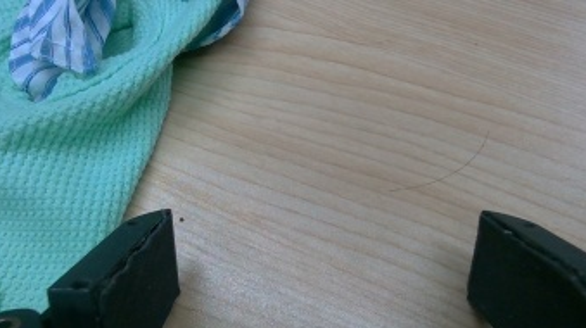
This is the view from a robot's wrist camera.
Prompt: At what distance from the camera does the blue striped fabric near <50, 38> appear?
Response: 12.4 cm

